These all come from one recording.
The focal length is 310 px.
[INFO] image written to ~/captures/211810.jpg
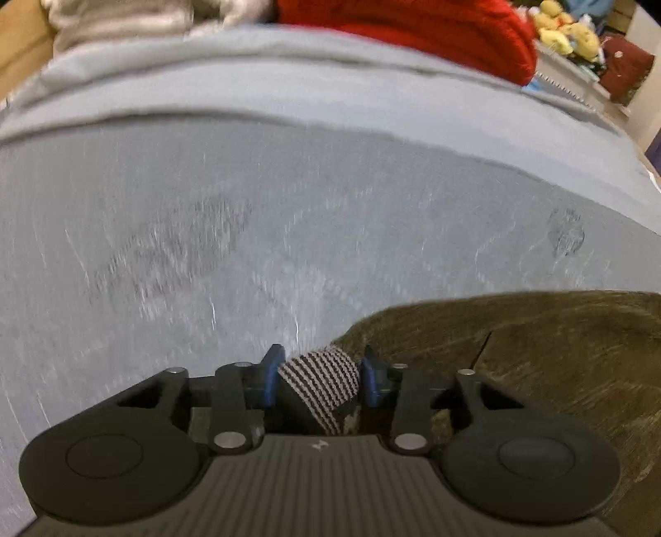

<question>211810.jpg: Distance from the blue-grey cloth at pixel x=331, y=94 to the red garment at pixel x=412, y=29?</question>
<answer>308 mm</answer>
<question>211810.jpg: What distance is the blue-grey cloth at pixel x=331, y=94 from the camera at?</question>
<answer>354 mm</answer>
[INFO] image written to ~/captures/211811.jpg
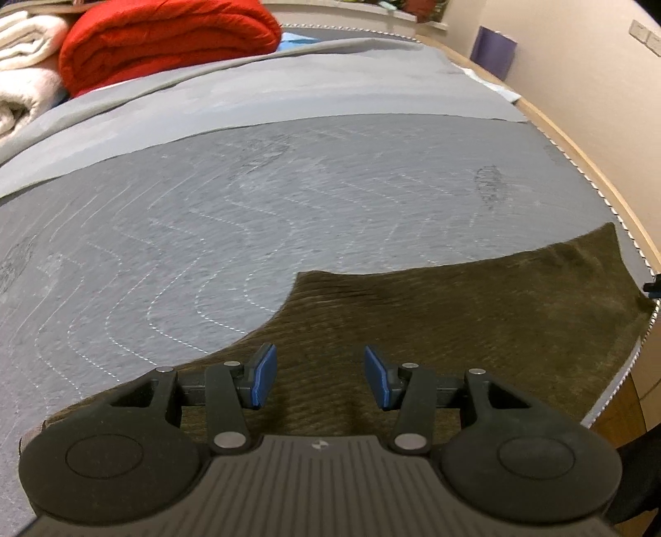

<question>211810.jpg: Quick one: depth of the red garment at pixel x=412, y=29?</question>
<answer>439 mm</answer>
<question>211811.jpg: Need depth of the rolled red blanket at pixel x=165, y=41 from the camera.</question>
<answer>473 mm</answer>
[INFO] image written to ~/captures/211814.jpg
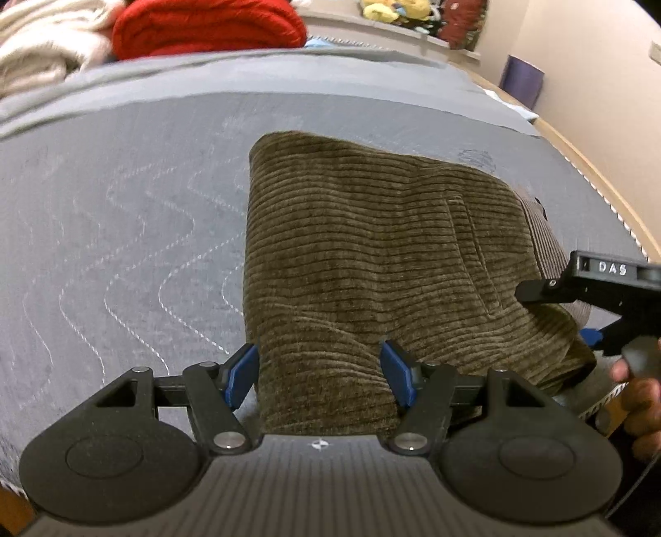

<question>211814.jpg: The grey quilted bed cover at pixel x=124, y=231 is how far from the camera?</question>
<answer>253 mm</answer>
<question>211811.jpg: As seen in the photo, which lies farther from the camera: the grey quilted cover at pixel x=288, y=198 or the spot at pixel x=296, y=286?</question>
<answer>The grey quilted cover at pixel x=288, y=198</answer>
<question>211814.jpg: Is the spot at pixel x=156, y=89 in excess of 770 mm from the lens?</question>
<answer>No</answer>
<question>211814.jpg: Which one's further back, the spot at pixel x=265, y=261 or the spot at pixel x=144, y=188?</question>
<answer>The spot at pixel x=144, y=188</answer>
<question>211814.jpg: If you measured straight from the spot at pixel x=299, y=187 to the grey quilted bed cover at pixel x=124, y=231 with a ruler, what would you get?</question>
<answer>193 mm</answer>
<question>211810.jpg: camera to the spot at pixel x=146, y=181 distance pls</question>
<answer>254 mm</answer>
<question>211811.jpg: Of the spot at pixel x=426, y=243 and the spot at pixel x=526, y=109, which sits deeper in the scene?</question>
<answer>The spot at pixel x=526, y=109</answer>
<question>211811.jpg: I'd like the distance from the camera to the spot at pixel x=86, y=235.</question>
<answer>309 mm</answer>
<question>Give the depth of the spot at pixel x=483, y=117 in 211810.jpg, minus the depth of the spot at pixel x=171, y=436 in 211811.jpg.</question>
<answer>344 mm</answer>
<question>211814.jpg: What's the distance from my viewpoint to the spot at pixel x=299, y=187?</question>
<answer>190 mm</answer>
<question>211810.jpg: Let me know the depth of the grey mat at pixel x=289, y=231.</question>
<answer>246 mm</answer>
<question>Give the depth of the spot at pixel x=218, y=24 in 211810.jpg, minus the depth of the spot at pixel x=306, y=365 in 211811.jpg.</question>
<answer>145 mm</answer>
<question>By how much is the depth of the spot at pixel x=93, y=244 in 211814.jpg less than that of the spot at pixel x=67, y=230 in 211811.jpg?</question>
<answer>72 mm</answer>
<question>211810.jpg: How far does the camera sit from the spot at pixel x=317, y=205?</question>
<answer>264 mm</answer>
